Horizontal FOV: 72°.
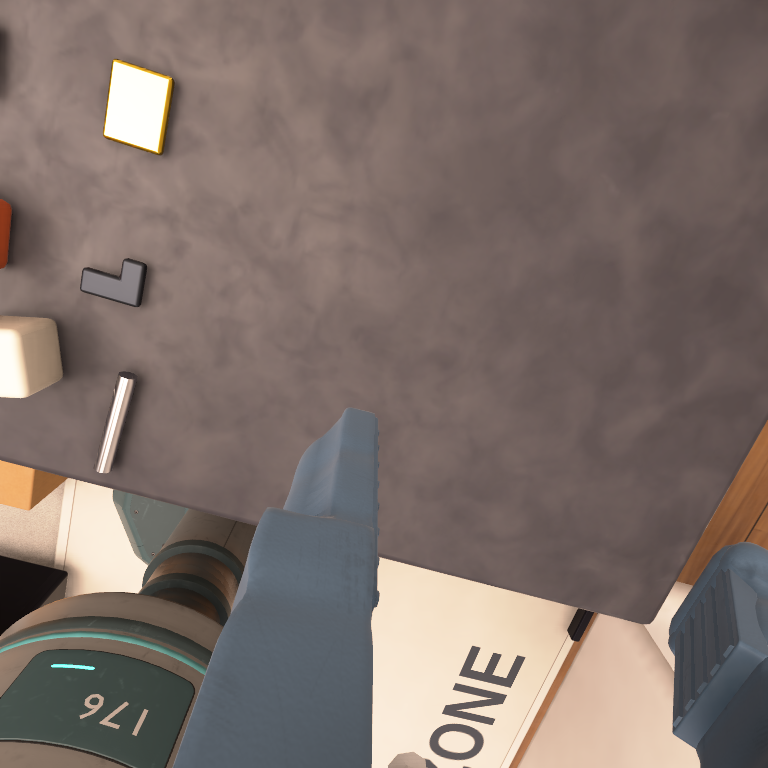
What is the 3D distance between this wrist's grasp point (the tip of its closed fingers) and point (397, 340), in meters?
0.263

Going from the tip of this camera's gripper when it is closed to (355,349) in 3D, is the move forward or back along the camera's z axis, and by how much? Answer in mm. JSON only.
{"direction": "forward", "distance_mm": 258}

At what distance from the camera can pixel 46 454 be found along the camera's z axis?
1.419 ft

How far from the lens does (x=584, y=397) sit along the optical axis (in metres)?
0.421

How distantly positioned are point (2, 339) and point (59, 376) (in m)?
0.057

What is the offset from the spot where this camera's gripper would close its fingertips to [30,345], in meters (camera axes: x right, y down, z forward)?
(-0.242, -0.050, 0.217)

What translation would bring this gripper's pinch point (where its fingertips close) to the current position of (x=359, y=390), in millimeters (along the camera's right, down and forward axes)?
(-14, -18, 268)

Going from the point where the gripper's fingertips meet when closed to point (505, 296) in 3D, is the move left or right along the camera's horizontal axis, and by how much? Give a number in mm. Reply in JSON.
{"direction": "right", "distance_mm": 97}

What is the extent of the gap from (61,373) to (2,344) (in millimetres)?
56

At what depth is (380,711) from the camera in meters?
1.460

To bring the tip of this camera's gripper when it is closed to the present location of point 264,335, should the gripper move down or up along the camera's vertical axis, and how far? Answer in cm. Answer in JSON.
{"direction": "up", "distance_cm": 6.0}

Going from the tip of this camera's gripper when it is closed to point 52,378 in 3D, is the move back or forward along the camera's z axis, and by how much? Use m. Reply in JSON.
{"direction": "forward", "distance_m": 0.245}

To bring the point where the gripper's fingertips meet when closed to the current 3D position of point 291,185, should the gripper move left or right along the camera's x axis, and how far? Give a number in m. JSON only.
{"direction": "left", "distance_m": 0.060}

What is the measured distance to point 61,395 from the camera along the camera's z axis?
41.7 cm

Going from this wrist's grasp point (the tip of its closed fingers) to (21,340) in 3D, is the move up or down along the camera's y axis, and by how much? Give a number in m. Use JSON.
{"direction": "up", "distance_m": 0.052}

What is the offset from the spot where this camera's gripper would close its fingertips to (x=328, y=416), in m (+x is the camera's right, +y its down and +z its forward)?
(-0.040, 0.004, 0.275)

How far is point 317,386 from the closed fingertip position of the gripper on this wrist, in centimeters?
27.2

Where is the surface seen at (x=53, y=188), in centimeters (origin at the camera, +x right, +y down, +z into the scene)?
(-23.4, -13.8, 37.0)

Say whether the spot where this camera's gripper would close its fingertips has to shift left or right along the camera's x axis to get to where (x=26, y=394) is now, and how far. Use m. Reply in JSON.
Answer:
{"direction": "left", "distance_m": 0.246}

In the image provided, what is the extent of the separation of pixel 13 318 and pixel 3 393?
2.31 inches
